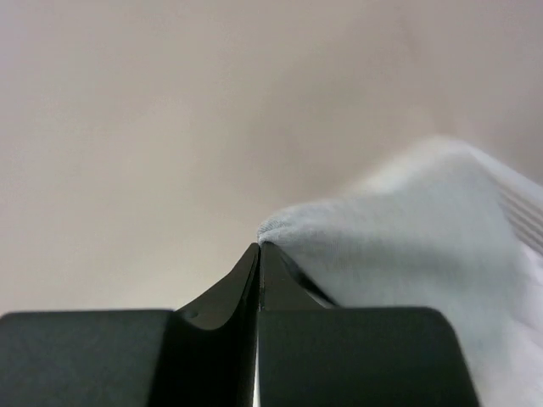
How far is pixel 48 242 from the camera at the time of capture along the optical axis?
34.7cm

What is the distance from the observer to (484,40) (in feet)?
0.879

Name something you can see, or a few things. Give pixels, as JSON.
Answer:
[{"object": "clothes", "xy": [408, 246]}]

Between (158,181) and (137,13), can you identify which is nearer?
(137,13)

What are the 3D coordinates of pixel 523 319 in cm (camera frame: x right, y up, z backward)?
(25.4, -11.5, -33.5)

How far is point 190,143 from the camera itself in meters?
0.333

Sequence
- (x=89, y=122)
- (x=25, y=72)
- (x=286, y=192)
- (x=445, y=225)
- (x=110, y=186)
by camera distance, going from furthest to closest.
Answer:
(x=286, y=192), (x=445, y=225), (x=110, y=186), (x=89, y=122), (x=25, y=72)

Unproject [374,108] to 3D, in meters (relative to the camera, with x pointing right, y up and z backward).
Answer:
(0.117, 0.112, -0.382)

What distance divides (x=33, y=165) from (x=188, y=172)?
13.8cm

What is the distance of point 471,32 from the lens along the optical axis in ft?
0.891

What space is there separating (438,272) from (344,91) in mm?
218

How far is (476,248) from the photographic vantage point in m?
0.358

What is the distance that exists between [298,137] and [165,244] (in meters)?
0.203

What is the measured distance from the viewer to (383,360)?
31 millimetres

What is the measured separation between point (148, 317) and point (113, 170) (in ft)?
1.066

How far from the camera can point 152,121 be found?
30.6 centimetres

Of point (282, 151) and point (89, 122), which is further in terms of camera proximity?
point (282, 151)

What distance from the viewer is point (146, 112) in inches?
11.75
